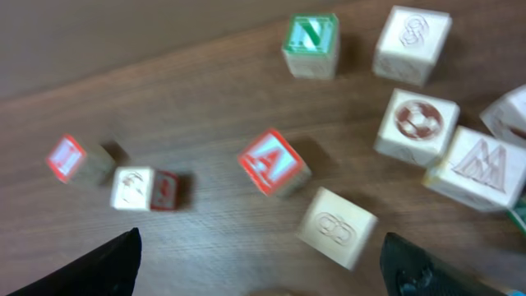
With pixel rows counted downward from the top edge, which has the smaller row number, the circle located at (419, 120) or the letter cube located at (477, 176)?
the circle
Is the circle's center x pixel coordinate greater than the green-faced cube located at (311, 45)'s?
yes
In an image editor, if I drag the gripper horizontally until it overlaps the letter cube located at (477, 176), which direction, right or left, do I drag?
right
If you counted objects on each side of the photo's vertical midline, which side's count, left or right, would leave out the circle?
left
Which way should I push the green-faced cube located at (311, 45) to get it farther from the letter cube located at (477, 176): left or right, from the camera's view?
left
